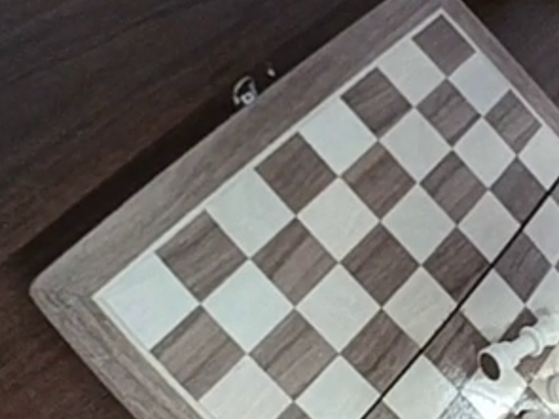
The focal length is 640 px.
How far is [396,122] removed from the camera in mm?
324

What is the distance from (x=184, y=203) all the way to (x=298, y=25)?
13.3 centimetres

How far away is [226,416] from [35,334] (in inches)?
3.70

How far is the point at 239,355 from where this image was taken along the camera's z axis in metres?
0.274

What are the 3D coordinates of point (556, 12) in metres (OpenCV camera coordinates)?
(0.199, -0.142, 0.415)

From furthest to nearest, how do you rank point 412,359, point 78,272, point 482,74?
point 482,74 → point 412,359 → point 78,272

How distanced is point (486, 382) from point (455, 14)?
0.690ft

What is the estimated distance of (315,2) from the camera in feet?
1.181

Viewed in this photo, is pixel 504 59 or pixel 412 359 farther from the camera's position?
pixel 504 59

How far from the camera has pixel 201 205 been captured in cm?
28.7

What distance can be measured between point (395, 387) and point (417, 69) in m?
0.169

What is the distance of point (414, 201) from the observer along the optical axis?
315mm

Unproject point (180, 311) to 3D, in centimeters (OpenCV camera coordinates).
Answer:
(-4.3, 4.4, 27.2)

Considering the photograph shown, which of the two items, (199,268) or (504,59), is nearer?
(199,268)

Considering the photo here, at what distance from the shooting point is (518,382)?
1.002ft

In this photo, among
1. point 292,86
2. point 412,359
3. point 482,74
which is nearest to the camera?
point 412,359

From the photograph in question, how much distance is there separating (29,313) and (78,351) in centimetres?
3.8

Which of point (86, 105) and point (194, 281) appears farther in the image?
point (86, 105)

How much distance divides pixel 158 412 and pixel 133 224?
0.081 m

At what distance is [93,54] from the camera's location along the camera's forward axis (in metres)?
0.316

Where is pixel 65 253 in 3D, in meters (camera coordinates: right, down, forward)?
(-0.100, 0.021, 0.288)

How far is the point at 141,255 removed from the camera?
0.275 metres

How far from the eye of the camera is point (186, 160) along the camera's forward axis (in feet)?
0.954
